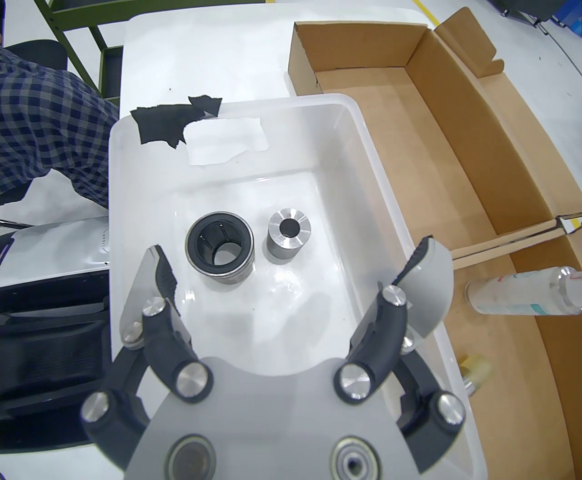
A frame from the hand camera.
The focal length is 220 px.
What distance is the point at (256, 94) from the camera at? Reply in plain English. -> Looks like 30.2 cm.
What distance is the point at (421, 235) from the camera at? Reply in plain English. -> Looks like 25.2 cm.
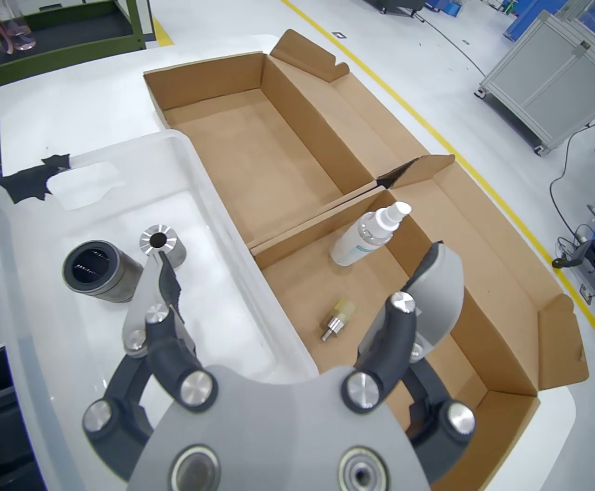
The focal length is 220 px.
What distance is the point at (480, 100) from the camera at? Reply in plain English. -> Looks like 209.4 cm.
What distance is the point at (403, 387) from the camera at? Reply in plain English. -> Looks like 26.8 cm.
